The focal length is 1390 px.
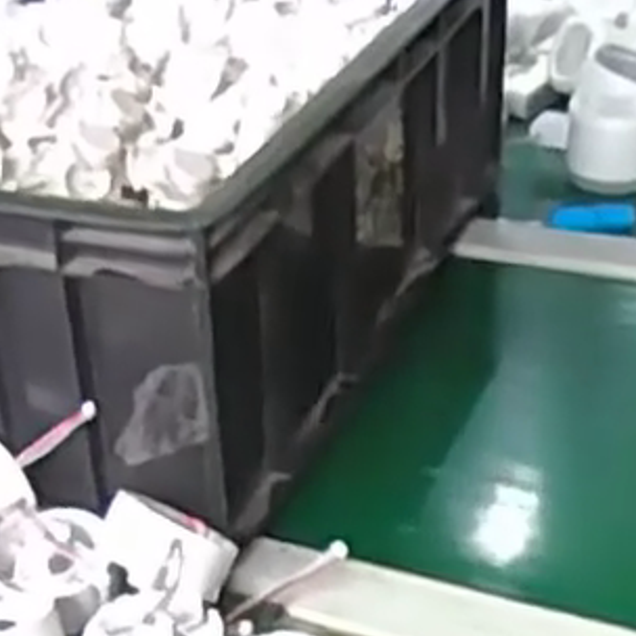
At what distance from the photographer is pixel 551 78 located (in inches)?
40.88

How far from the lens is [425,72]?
0.765 meters

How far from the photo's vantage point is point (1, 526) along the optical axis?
587 mm

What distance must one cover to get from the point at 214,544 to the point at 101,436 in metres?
0.075

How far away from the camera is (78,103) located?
0.814 meters

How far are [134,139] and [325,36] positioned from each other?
13.1 centimetres

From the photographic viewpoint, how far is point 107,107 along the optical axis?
0.817m

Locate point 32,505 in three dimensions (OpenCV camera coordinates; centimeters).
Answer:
(-12.4, 8.2, 59.6)

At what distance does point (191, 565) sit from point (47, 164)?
33.0 centimetres

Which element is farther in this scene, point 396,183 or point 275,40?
point 275,40

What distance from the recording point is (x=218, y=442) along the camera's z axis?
22.45 inches

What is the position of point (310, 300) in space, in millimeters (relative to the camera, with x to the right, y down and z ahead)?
(-4, -8, 664)

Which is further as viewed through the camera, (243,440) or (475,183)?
(475,183)

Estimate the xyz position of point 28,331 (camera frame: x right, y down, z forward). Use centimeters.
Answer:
(-12.8, 0.6, 60.6)

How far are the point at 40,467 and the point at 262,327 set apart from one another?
0.371ft

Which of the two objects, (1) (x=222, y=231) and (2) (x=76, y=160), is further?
(2) (x=76, y=160)

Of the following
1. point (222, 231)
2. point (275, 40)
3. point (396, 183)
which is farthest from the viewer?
point (275, 40)

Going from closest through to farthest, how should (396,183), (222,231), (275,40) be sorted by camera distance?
1. (222,231)
2. (396,183)
3. (275,40)

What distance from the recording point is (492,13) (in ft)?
2.879

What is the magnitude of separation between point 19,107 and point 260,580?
35.4cm

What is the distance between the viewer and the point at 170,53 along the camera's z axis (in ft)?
2.755

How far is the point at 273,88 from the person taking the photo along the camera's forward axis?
81.8 centimetres

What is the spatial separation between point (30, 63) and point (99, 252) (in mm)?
321
